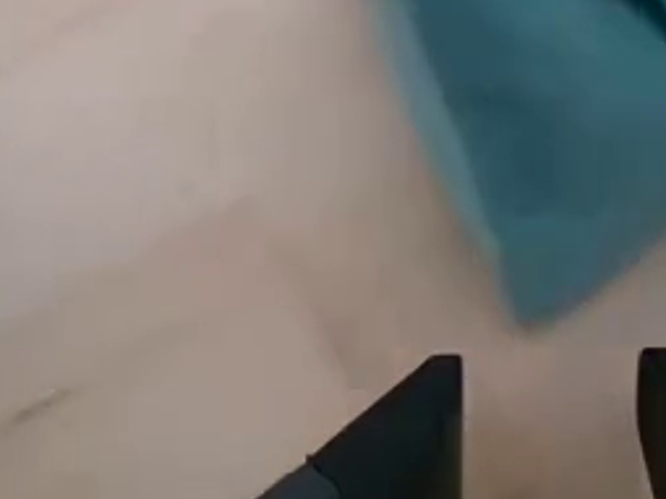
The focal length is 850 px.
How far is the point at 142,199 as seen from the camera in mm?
151

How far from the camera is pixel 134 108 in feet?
0.51

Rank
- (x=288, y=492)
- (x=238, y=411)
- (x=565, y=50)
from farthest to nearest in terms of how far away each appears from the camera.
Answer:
1. (x=238, y=411)
2. (x=565, y=50)
3. (x=288, y=492)

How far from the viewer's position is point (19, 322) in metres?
0.15

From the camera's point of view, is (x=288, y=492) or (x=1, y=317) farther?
(x=1, y=317)

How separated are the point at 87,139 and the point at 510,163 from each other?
77 mm

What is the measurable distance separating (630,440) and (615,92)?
0.166 ft

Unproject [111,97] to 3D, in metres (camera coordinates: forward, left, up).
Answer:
(0.158, 0.038, 0.027)

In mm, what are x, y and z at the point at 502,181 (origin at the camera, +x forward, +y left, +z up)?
(122, -25, 10)

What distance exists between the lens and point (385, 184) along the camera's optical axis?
14.1 centimetres

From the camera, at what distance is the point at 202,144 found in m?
0.15

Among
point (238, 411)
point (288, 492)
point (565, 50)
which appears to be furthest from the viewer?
point (238, 411)

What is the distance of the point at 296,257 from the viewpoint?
141 millimetres

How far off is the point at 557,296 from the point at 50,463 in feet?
0.27

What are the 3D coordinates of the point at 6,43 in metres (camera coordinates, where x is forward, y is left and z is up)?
(0.167, 0.059, 0.038)

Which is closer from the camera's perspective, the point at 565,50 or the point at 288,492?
the point at 288,492

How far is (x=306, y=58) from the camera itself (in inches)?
5.98

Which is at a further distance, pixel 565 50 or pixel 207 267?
pixel 207 267

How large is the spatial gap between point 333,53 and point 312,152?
1.9cm

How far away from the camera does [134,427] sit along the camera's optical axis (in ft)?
0.46

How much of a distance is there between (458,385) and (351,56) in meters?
0.08

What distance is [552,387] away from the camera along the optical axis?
12.4 centimetres
